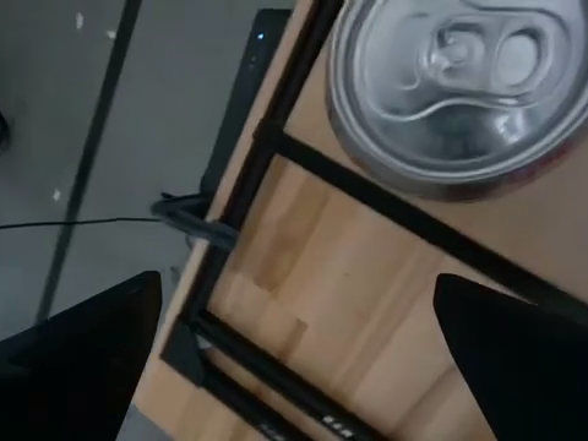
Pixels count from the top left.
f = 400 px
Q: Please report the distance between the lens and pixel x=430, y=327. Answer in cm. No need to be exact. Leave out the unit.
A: 35
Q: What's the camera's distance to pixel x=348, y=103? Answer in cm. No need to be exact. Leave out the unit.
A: 21
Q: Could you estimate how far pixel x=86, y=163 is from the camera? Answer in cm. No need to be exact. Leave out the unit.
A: 155
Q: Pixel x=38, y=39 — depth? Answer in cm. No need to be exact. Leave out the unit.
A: 155
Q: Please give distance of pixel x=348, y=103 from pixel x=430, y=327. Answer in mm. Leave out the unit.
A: 228
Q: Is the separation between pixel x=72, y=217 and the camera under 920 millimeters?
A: nope
